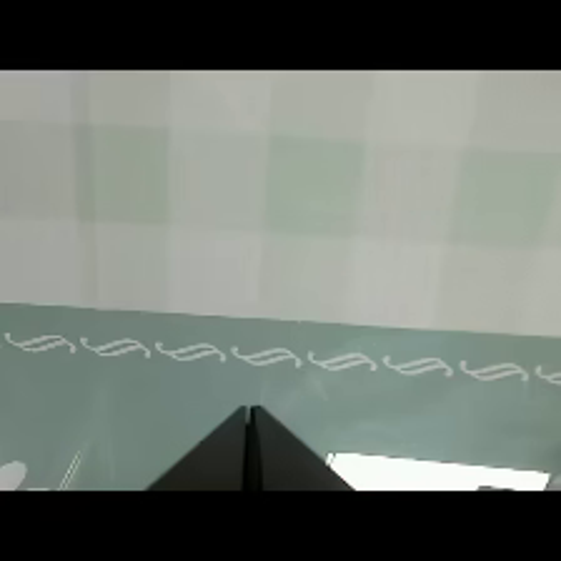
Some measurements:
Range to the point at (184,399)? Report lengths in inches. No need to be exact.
Roughly 12 inches.
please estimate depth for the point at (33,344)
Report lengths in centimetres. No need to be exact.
Roughly 31 centimetres.
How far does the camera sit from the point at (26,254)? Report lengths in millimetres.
Roughly 286 millimetres.
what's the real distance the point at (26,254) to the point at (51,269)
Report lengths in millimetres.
Roughly 14 millimetres.
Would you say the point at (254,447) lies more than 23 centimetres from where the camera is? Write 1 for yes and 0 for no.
0
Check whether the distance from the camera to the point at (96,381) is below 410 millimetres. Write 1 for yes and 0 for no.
1
